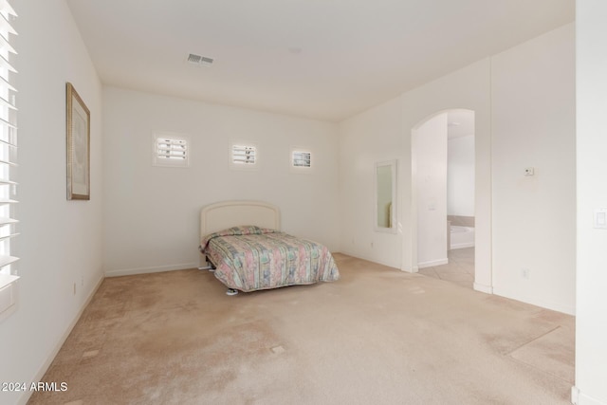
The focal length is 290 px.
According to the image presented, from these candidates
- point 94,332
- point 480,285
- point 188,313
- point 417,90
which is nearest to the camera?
point 94,332

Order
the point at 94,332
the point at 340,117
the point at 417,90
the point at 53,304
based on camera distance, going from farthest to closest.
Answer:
the point at 340,117 → the point at 417,90 → the point at 94,332 → the point at 53,304

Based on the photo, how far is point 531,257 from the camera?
329 cm

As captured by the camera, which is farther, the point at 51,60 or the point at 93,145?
the point at 93,145

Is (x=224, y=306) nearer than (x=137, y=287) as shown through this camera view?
Yes

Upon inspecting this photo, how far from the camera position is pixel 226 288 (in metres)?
3.95

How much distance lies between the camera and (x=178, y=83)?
14.6 ft

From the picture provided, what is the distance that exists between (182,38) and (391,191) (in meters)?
3.81

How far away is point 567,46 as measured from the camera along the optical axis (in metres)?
2.98

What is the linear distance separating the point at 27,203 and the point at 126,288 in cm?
255

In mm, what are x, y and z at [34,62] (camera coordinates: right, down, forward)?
(-1735, -906, 1895)

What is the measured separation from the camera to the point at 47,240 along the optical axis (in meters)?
2.10

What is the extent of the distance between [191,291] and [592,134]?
13.4 ft

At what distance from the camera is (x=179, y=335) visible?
2.57 metres

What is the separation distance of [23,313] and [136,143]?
365 cm

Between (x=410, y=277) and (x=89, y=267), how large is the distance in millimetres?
4292

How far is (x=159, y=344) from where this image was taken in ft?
7.86

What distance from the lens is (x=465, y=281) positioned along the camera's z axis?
4.27m

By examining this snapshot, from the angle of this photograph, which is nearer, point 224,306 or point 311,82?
point 224,306

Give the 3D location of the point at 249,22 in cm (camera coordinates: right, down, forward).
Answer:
(-53, -179, 291)

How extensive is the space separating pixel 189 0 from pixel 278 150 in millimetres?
3513

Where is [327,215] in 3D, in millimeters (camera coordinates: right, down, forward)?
(542, 297, 6574)

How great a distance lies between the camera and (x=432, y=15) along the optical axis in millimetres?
2818
